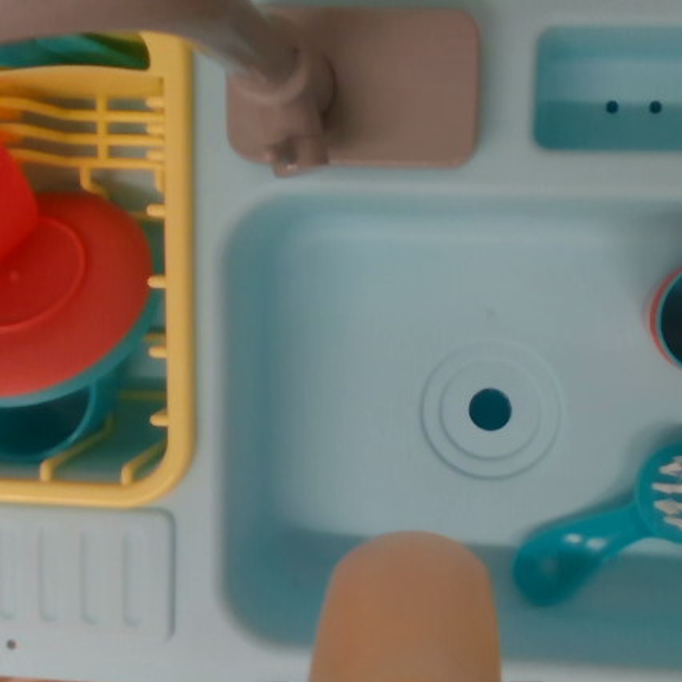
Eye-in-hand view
Looking at the yellow dish rack and the tan rounded plastic bottle, the camera sits closer to the tan rounded plastic bottle.
Edge to edge, the drain at (490, 401) spans 5.8 centimeters.
Looking through the camera, the drain at (490, 401) is about 41.2 centimeters away.
